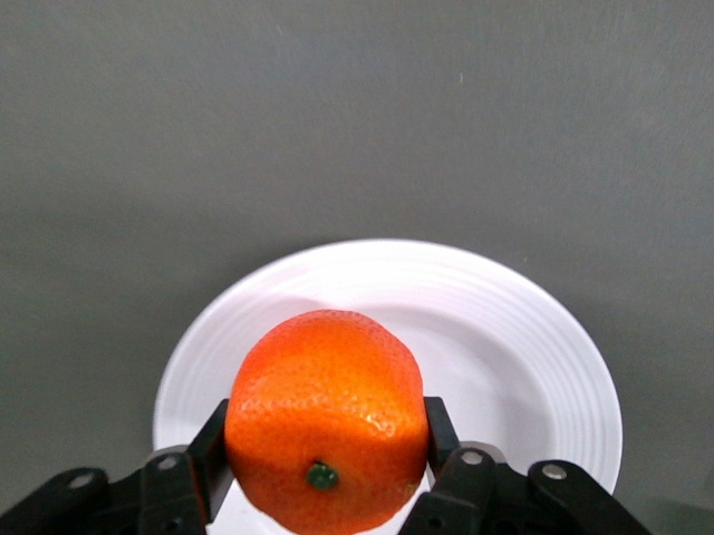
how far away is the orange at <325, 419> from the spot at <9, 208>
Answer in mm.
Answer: 204
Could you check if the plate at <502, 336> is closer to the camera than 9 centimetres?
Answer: Nope
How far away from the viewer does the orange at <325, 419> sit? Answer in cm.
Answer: 11.8
